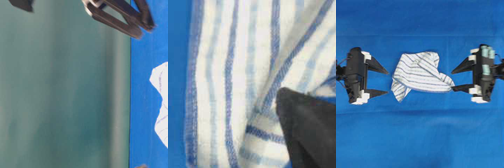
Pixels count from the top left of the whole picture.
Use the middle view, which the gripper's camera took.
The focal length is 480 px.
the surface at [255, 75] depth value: 29.1cm
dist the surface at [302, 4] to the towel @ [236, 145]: 9.6cm
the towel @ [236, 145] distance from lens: 27.6cm
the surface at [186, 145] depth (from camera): 27.6cm
